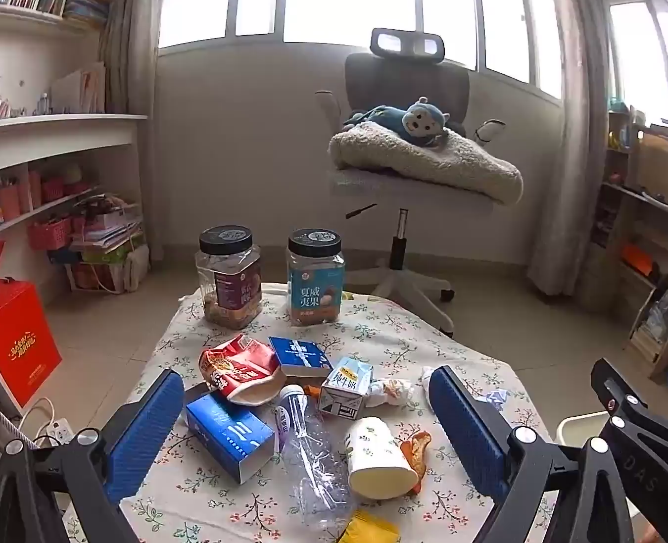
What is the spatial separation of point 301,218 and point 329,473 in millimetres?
1245

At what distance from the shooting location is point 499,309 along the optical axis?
122.2 cm

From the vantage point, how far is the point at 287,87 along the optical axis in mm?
1153

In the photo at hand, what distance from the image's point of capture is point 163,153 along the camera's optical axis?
1.191m

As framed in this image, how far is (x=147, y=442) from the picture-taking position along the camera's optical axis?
0.232 feet

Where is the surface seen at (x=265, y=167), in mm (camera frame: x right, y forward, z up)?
(-300, 1291, 472)

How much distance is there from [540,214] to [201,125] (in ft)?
5.972

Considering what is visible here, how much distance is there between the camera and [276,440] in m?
0.322

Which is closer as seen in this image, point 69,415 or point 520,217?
point 69,415

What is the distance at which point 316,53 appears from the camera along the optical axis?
1100 millimetres

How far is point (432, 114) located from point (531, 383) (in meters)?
0.867

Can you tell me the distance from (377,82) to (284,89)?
40.3 centimetres

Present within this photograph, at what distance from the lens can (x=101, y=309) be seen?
3.127ft

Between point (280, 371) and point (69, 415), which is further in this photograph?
point (69, 415)

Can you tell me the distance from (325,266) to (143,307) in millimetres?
887

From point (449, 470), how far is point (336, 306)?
13.67 inches

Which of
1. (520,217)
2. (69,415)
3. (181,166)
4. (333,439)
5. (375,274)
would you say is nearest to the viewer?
(333,439)

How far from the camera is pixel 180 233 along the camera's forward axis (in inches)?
53.72

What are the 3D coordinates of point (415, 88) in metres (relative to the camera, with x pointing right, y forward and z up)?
(0.345, 1.048, 0.739)

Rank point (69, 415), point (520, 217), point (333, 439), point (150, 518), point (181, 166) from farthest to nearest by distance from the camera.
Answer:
point (520, 217), point (181, 166), point (69, 415), point (333, 439), point (150, 518)

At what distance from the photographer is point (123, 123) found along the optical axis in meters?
0.935

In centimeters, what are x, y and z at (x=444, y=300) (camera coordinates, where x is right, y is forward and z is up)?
(48.0, 125.6, -12.1)

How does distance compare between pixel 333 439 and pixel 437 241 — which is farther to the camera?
pixel 437 241
